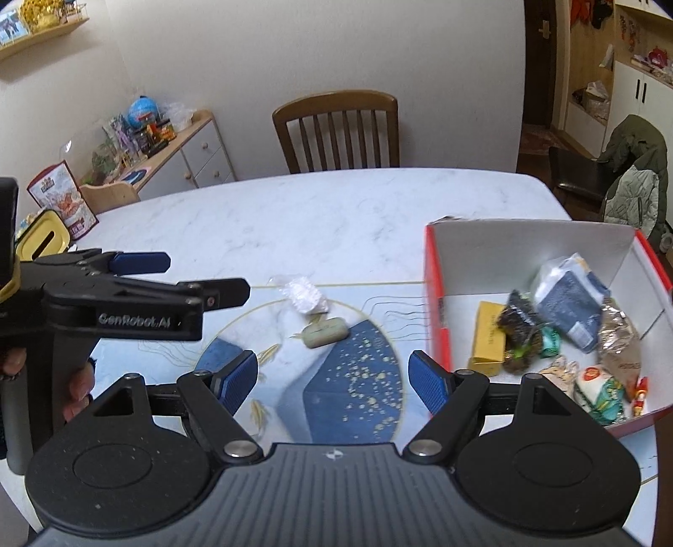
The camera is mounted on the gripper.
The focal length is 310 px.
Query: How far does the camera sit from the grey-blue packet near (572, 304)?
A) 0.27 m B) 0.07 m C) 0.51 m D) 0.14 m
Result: A
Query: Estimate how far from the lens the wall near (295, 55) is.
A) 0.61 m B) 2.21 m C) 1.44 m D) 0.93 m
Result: D
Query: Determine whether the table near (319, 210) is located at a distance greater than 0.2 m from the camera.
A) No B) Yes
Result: B
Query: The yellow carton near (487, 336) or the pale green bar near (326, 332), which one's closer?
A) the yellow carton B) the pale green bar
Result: A
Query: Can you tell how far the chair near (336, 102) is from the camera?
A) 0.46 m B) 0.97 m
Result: B
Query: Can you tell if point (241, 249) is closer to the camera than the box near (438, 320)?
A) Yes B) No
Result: B
